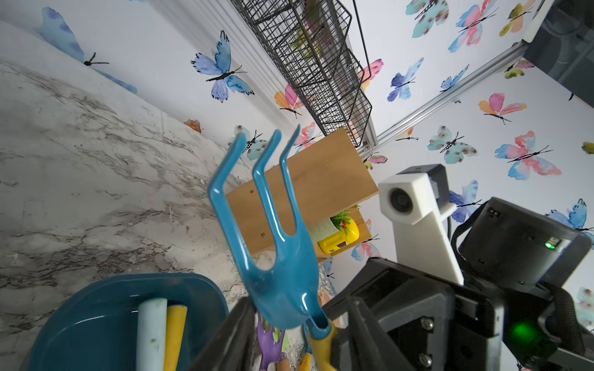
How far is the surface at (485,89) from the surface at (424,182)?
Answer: approximately 0.911 m
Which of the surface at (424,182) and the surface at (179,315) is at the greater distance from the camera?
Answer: the surface at (179,315)
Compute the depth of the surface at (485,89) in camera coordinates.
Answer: approximately 0.748 m
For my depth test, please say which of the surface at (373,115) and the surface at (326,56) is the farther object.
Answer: the surface at (373,115)
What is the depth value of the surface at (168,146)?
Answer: approximately 0.407 m
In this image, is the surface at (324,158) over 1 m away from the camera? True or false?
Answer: false
